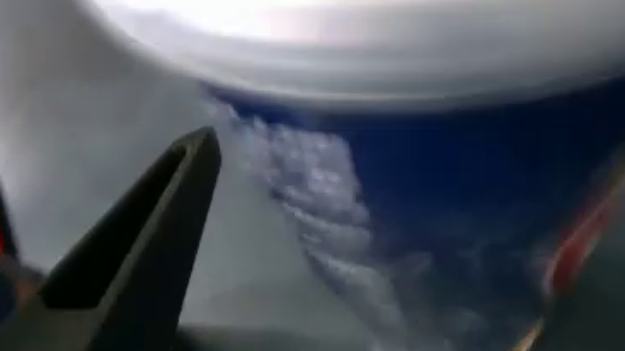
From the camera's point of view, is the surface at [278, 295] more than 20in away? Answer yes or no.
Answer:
No
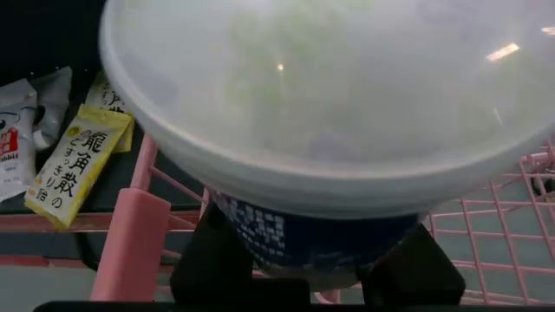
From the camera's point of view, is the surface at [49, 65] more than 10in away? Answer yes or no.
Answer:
Yes
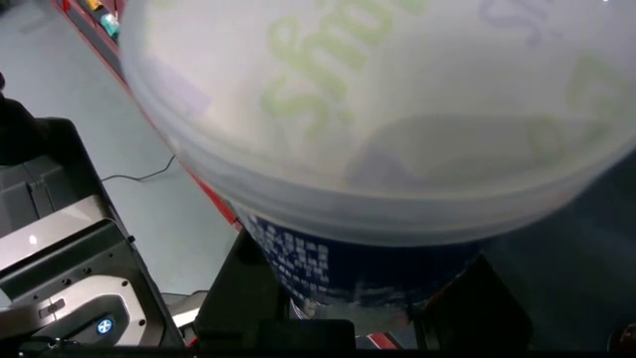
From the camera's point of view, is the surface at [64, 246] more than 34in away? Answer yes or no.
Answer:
No
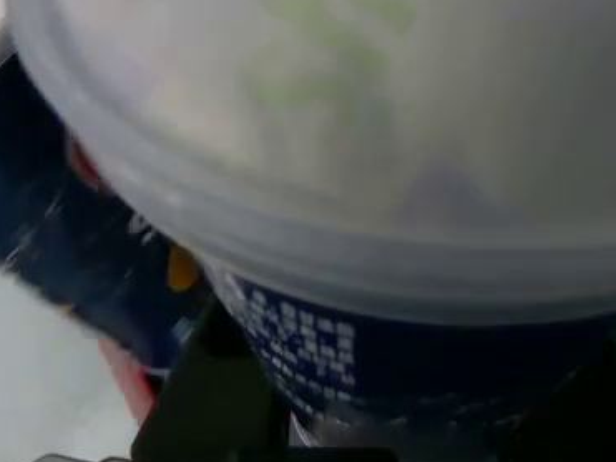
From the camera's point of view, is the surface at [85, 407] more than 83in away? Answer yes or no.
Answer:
No
